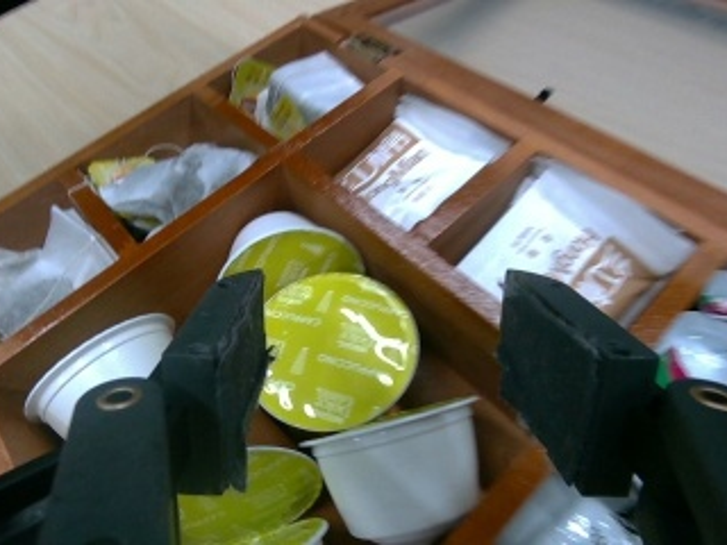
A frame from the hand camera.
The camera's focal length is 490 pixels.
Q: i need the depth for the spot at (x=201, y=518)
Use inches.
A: 4.5 inches
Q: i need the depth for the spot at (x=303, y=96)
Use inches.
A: 7.9 inches
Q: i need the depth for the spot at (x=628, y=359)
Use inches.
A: 2.7 inches
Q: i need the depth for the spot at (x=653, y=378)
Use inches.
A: 2.7 inches
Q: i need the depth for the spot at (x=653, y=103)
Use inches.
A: 9.8 inches
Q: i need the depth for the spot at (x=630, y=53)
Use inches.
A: 10.7 inches
